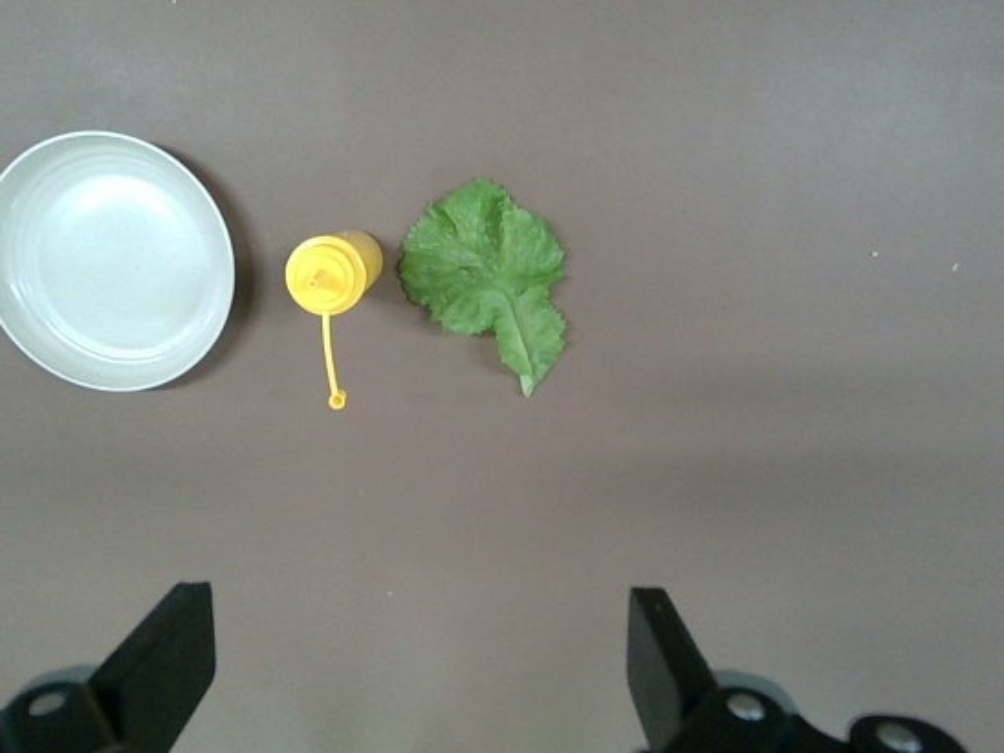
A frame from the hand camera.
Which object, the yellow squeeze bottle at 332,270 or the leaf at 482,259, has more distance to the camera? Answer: It's the leaf.
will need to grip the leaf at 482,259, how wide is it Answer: Close to 141 mm.
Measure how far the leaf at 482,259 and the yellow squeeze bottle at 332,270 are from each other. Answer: Roughly 164 mm in a straight line.
